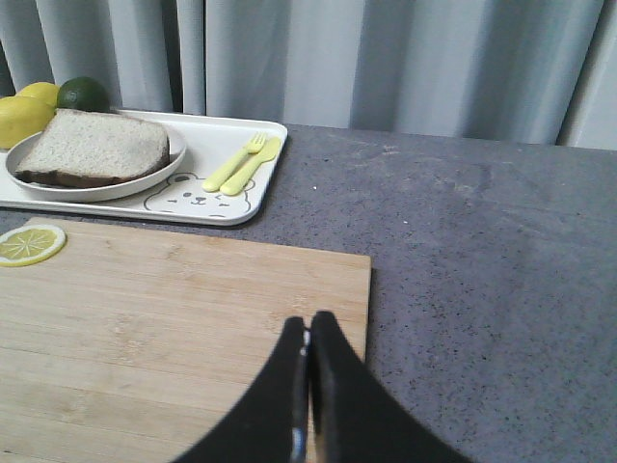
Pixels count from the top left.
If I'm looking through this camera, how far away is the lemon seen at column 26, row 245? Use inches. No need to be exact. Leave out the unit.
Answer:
16
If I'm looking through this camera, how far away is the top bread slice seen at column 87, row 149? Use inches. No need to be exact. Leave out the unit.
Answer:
20
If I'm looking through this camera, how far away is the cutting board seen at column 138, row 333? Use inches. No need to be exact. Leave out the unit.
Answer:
13
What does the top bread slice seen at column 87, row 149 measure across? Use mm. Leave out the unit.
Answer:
141
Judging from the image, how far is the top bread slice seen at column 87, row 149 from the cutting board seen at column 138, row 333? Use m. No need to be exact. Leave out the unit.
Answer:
0.26
